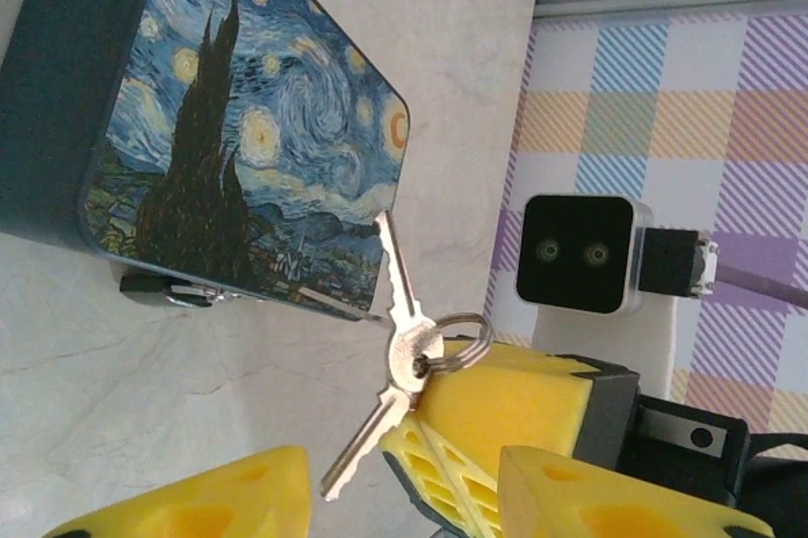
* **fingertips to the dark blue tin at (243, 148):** 14.8cm
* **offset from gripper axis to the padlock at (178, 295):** left: 10.1cm, down: 4.4cm
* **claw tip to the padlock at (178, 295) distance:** 18.3cm
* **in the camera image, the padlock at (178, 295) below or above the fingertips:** above
